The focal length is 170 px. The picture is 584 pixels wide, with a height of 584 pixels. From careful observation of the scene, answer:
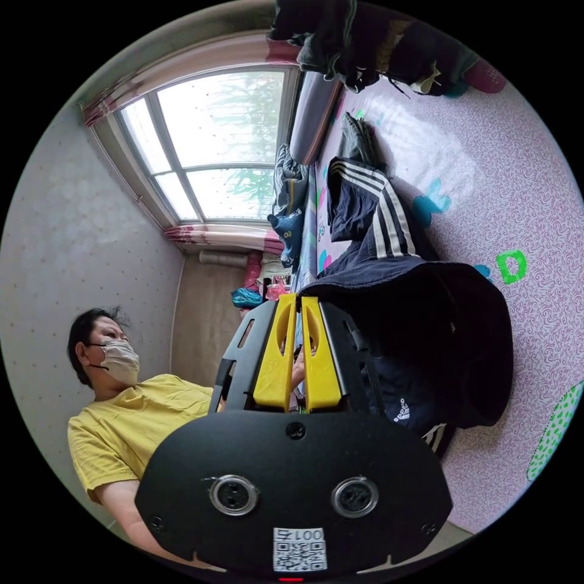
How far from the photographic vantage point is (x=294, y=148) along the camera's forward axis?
3.409ft

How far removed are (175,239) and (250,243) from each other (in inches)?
55.96

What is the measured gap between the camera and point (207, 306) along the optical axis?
326.0cm

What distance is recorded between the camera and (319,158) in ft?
3.55

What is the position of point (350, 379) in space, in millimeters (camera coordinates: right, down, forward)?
(23, 34, 65)

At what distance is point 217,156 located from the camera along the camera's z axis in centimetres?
155.5

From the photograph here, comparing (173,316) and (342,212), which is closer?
(342,212)

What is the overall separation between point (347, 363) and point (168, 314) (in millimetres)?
3909

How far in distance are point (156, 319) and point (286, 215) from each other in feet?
9.79

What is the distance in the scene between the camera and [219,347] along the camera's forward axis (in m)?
3.15

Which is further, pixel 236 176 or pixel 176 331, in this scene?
pixel 176 331

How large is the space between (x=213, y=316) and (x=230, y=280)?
81.4cm

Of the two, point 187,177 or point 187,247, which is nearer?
point 187,177

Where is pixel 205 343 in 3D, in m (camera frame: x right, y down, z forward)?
(-1.823, 0.921, 3.136)

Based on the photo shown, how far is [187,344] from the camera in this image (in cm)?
309.9

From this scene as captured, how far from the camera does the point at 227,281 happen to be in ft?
11.11

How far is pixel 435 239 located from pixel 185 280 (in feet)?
13.20

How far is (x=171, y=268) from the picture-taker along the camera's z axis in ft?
9.50

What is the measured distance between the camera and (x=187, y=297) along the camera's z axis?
10.622 feet

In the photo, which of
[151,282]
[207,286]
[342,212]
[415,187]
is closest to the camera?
[415,187]

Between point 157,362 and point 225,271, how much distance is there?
2.34m

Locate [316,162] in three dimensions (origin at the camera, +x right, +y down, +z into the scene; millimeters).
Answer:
(173, -1117, 1160)

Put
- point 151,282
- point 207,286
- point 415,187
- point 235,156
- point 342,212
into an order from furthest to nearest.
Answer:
point 207,286, point 151,282, point 235,156, point 342,212, point 415,187
